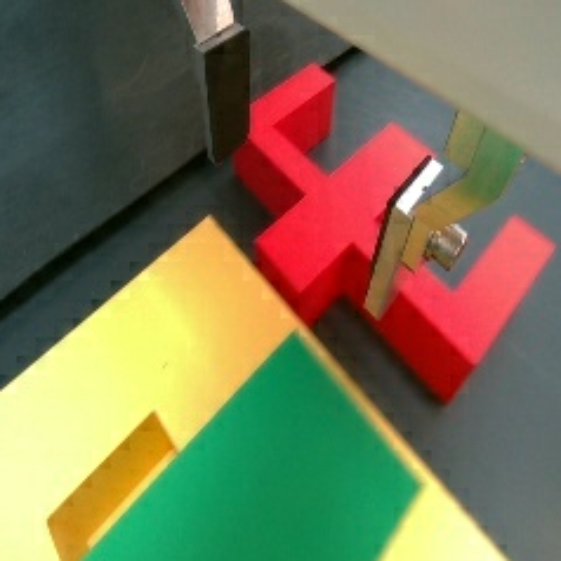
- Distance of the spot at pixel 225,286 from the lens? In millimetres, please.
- I'd estimate 125 millimetres.
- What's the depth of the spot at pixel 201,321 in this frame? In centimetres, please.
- Depth: 11.8 centimetres.
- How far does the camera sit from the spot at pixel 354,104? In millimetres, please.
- Maybe 264 millimetres.
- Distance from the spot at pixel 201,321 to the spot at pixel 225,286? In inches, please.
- roughly 0.5 inches
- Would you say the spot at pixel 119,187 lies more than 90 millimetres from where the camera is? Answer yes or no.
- Yes.
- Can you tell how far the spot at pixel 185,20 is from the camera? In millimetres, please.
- Looks like 131 millimetres.
